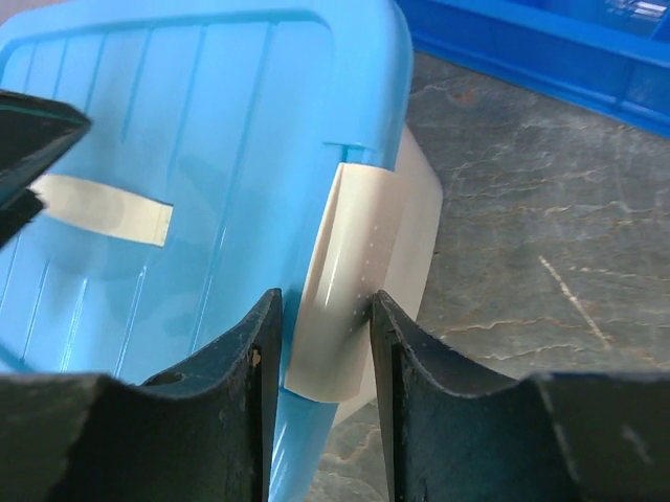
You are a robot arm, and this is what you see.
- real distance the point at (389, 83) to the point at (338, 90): 1.8 centimetres
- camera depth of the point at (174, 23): 20.0 centimetres
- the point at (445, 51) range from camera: 31.3 centimetres
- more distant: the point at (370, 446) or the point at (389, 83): the point at (370, 446)
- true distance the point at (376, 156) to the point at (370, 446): 25.5 centimetres
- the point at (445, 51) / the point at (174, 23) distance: 20.4 centimetres
